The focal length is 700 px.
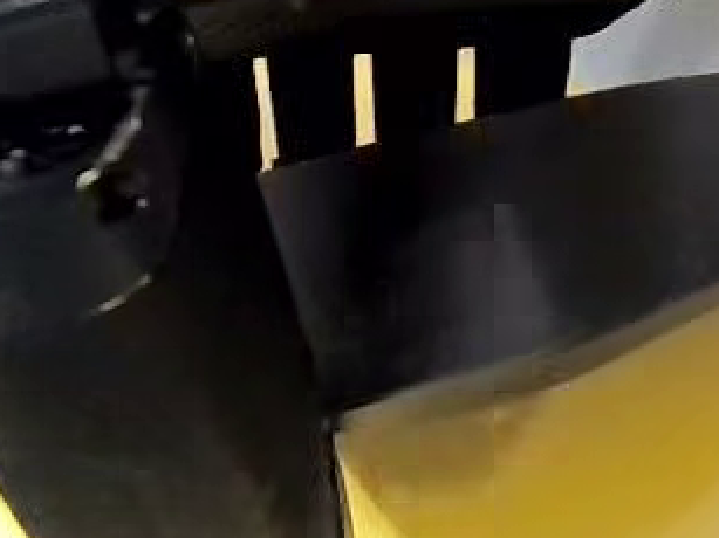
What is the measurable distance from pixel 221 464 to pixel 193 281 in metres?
0.02

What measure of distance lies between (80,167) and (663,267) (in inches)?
3.03

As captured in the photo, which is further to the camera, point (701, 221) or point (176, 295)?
point (701, 221)

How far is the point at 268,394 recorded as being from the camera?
6.6 cm

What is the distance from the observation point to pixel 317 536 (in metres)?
0.07

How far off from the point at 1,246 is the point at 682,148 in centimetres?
9.4

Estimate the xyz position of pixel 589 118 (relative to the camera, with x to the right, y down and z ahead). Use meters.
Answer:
(0.033, -0.021, 0.100)

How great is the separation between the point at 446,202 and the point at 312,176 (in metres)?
0.02

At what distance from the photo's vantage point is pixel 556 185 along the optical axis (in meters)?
0.10

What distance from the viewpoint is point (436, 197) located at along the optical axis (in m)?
0.09

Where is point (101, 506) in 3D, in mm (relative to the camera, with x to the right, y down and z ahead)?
(-22, 20, 61)

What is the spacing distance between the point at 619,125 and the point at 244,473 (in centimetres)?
7.3

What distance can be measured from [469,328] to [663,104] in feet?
0.17

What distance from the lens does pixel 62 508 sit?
62 millimetres

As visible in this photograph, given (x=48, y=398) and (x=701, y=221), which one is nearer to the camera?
(x=48, y=398)

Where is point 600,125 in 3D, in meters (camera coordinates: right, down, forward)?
(0.035, -0.021, 0.101)

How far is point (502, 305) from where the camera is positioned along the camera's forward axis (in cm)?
8.8

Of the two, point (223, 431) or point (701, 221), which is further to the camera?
point (701, 221)

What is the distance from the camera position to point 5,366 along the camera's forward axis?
2.14 inches

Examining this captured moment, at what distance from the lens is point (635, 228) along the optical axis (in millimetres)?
97

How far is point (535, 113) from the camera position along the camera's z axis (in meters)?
0.10
